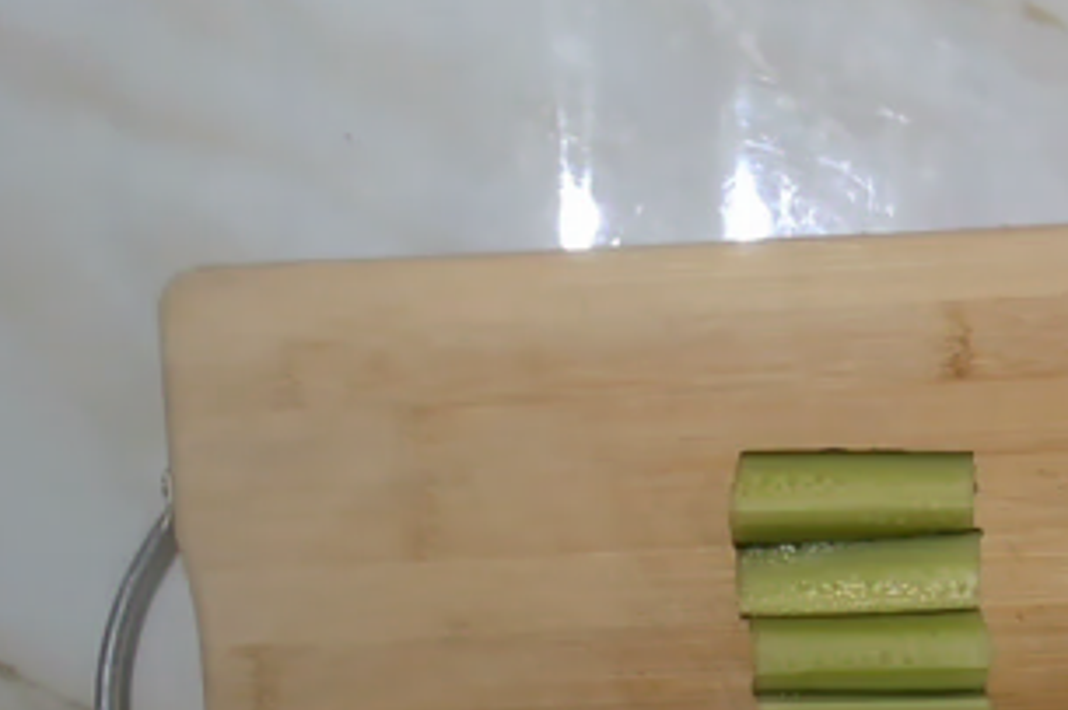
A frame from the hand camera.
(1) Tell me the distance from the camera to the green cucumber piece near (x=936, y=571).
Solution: 39.4 cm
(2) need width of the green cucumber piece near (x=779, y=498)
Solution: 2.2 cm
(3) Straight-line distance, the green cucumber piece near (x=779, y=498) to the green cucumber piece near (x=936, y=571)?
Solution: 4.3 cm
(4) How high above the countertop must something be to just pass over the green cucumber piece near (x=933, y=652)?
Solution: 3.1 cm
